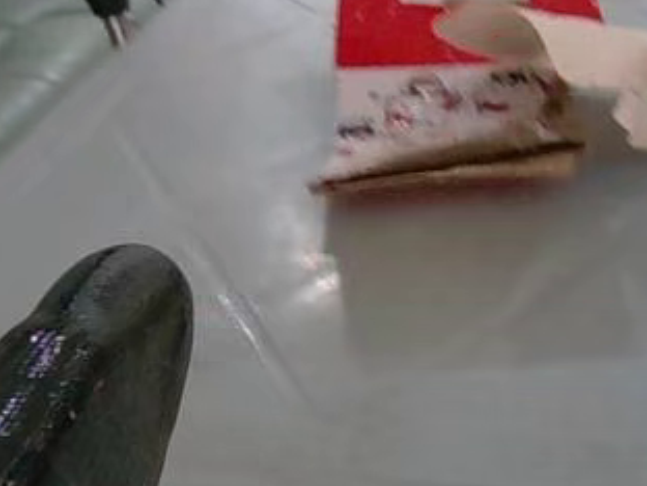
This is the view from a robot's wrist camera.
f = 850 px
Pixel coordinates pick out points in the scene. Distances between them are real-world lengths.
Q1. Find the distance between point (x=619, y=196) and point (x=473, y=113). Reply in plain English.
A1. I get 71 millimeters.

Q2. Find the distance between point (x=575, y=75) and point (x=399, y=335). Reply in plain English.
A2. I get 96 millimeters.

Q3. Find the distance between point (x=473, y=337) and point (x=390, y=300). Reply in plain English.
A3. I get 28 millimeters.

